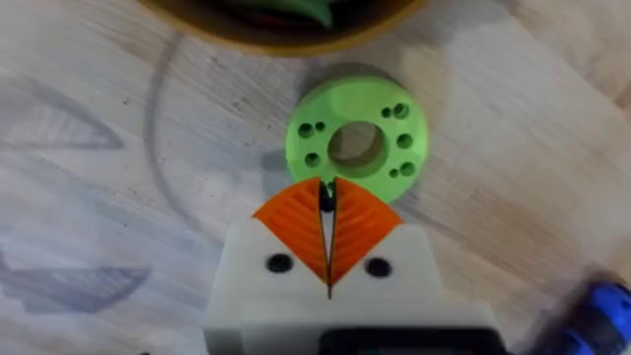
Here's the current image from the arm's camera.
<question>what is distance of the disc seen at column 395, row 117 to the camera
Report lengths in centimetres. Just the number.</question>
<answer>21.3</answer>
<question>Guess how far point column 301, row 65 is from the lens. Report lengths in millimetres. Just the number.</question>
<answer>217</answer>
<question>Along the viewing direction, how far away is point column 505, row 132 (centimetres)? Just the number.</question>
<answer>24.4</answer>
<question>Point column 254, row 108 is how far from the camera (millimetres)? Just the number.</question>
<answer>226</answer>
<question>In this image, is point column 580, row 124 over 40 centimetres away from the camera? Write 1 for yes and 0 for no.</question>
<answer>0</answer>
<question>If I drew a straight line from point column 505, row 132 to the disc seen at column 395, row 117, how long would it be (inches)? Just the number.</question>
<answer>3.4</answer>
